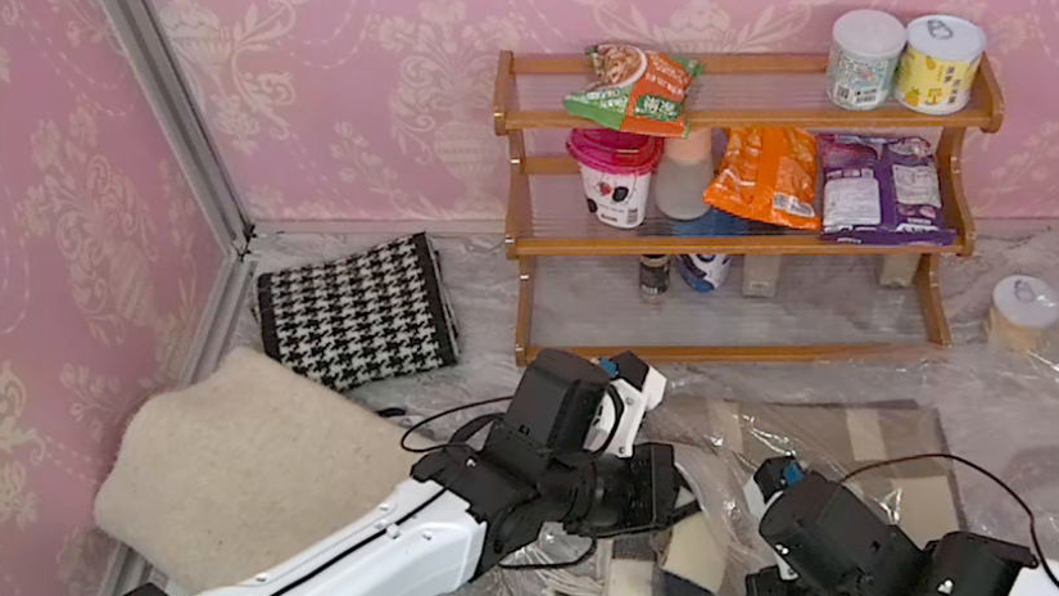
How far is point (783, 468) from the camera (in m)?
0.746
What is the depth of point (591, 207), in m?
1.015
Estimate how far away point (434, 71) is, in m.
1.081
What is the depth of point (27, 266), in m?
0.858
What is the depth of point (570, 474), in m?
0.712
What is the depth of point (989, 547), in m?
0.590
